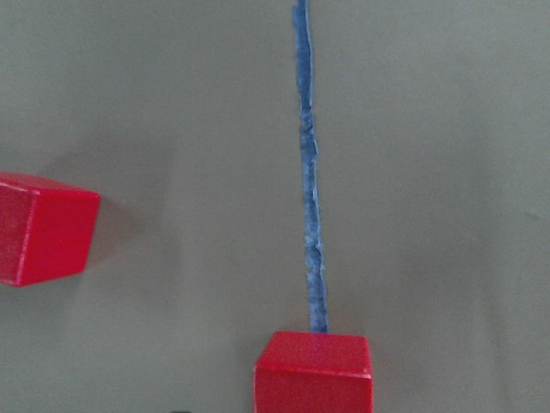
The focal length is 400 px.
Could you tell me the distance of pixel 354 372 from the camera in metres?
0.163

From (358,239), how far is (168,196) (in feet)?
0.361

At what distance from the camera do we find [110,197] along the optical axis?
0.235 metres

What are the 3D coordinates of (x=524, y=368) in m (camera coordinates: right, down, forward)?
(0.122, 0.080, 0.195)

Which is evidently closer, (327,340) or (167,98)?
(327,340)

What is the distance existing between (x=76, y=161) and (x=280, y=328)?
156mm

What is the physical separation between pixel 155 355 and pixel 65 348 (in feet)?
0.191

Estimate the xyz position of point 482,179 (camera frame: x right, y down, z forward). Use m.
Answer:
(0.103, -0.013, 0.198)

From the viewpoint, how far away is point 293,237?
0.707ft

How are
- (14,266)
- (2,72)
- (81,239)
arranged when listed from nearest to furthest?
(14,266) < (81,239) < (2,72)

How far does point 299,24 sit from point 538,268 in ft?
0.573

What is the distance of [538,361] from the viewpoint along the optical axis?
193 mm

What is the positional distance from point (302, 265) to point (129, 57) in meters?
0.157

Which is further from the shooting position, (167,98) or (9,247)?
(167,98)

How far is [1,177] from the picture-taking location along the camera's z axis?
0.638ft

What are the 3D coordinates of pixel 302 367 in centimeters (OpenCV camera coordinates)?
(1.1, 6.8, 16.5)

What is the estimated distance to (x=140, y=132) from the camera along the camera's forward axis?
0.762 feet

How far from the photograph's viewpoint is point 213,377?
223mm

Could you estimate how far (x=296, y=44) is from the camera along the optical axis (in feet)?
0.708

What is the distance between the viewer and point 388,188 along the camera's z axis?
0.678 ft

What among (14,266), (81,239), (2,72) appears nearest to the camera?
(14,266)

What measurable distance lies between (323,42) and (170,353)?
7.58 inches

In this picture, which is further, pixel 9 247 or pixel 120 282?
pixel 120 282
